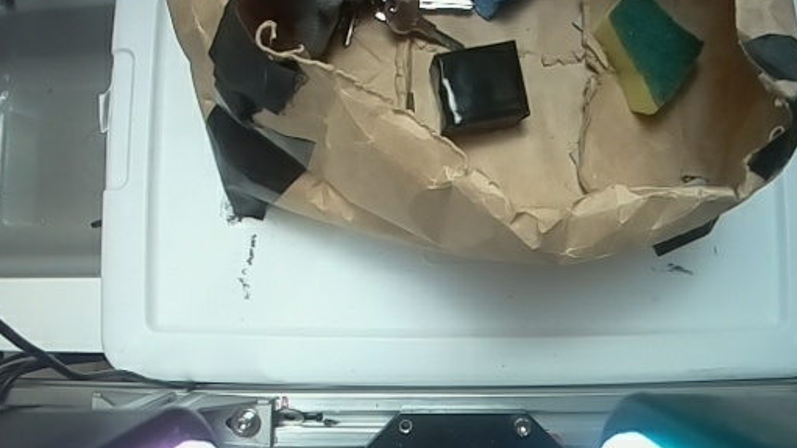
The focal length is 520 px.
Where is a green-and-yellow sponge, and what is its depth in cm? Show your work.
Location: (651, 50)
Edge pixels: (604, 18), (679, 87)
Apparent span = sqrt((679 - 604)^2 + (87 - 18)^2) = 102 px
Physical span ≈ 5.3 cm
Distance from the camera = focal length * physical span / apparent span = 520 * 5.3 / 102 = 27.0 cm
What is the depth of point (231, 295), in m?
0.280
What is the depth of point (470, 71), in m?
0.268
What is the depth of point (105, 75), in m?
0.299
